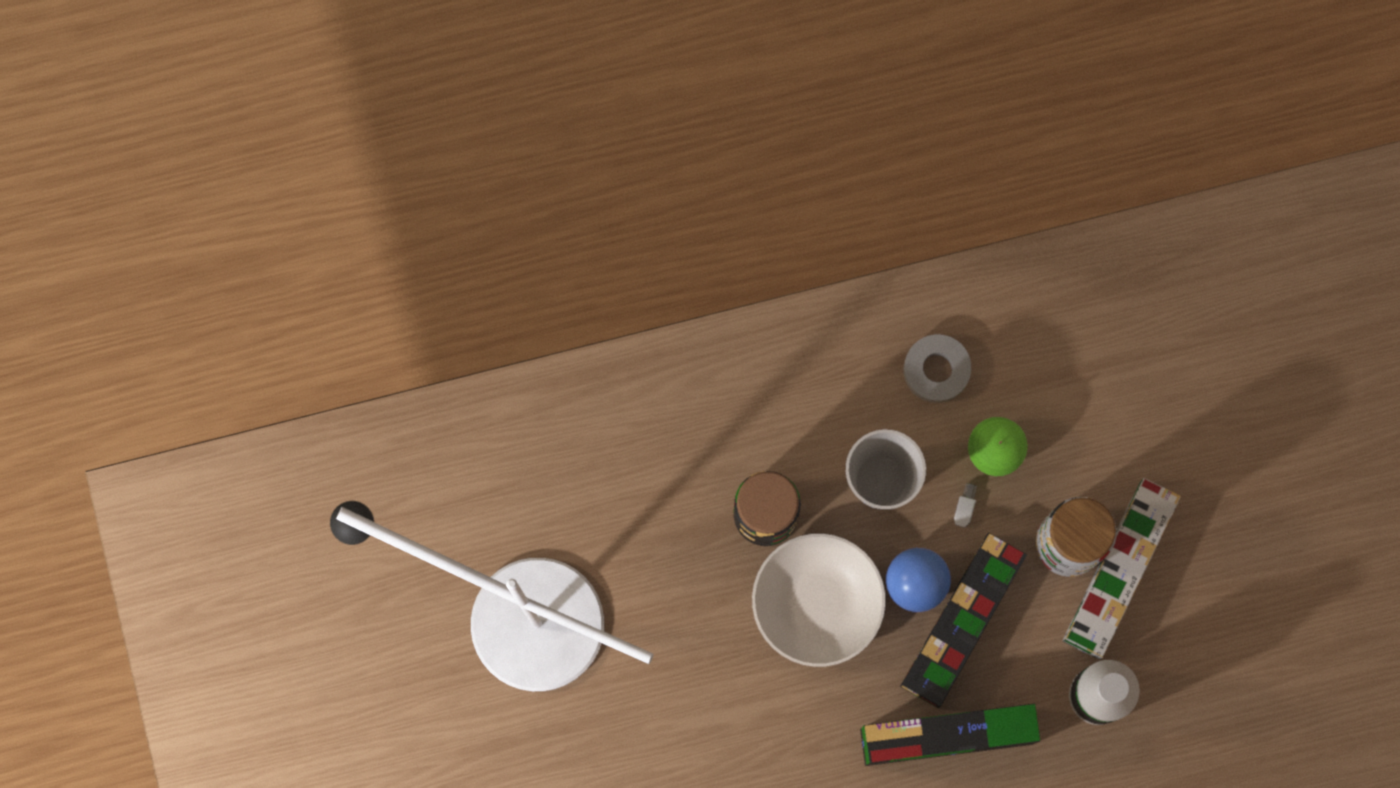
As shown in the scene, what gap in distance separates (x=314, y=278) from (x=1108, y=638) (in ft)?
4.236

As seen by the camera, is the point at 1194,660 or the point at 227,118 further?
the point at 227,118

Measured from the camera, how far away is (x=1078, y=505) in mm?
3500

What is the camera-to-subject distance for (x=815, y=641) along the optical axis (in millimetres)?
3612

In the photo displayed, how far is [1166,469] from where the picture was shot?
364.3cm

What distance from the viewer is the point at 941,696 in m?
3.574

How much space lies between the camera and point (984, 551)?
359.5 centimetres

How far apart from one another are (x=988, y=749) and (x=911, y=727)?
99 mm

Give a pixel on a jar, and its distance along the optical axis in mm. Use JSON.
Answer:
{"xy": [1076, 536], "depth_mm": 3495}

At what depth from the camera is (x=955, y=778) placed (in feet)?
11.803

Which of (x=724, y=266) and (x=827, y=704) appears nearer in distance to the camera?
(x=827, y=704)

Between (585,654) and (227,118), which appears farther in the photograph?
(227,118)

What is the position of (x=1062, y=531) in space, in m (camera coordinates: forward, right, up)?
(3.496, 0.367, -0.139)

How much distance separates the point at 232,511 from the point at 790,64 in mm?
1144

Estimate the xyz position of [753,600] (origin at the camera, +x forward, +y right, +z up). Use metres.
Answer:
(3.587, 0.056, -0.214)

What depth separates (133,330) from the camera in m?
4.390

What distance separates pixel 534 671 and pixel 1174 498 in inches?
27.20

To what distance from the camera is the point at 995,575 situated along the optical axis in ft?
11.784

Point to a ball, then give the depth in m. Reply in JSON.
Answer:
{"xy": [346, 529], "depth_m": 3.306}
